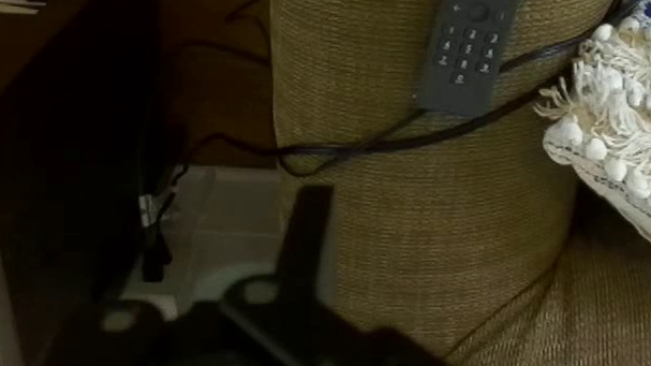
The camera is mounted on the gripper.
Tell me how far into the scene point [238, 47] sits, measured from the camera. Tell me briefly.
Maybe 120.4 cm.
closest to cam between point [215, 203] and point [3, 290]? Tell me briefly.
Looks like point [3, 290].
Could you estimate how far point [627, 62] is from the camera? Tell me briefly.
48.3 cm.
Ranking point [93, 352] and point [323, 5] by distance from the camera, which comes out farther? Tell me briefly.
Point [323, 5].
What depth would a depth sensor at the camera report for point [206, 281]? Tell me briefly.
About 105.8 cm from the camera.
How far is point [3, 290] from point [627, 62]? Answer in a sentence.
My estimate is 51.6 cm.
